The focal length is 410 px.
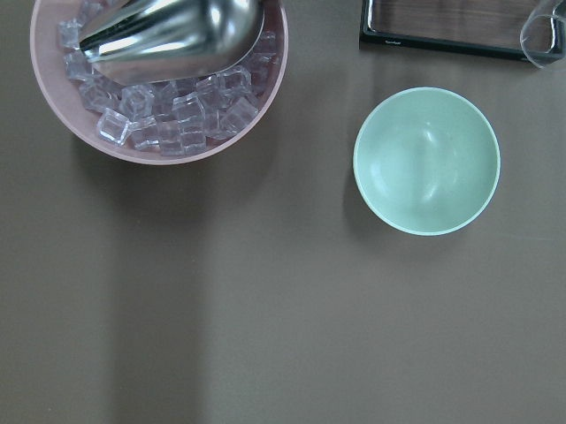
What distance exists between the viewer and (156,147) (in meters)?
0.361

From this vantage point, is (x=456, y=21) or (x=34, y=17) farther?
(x=456, y=21)

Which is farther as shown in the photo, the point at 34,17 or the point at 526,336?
the point at 526,336

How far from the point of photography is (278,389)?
1.348ft

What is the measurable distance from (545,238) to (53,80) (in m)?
0.494

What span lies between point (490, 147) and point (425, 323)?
18.6 centimetres

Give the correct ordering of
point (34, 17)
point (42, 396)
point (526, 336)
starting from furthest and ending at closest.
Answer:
point (526, 336) > point (42, 396) > point (34, 17)

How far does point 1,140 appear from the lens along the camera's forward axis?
1.321 ft

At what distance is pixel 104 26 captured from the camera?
32.3 centimetres

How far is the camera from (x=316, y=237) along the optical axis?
41.9 cm

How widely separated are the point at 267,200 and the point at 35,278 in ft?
0.787

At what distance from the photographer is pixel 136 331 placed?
0.404m

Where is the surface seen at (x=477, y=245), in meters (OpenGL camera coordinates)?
(0.202, -0.036, -0.428)

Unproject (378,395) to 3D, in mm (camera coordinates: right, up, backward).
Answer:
(97, -188, -417)

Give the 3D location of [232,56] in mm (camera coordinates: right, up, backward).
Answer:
(-42, 124, -330)

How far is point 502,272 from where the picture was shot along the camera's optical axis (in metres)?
0.429

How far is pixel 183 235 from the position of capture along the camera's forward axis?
1.347 feet

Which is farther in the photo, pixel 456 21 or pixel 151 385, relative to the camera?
pixel 456 21

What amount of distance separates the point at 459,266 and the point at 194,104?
31.0cm

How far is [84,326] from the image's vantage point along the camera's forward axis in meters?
0.402

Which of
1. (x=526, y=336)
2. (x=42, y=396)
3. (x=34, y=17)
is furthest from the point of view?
(x=526, y=336)

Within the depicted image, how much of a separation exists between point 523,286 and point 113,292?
1.384 feet

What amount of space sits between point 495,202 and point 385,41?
20.5 centimetres
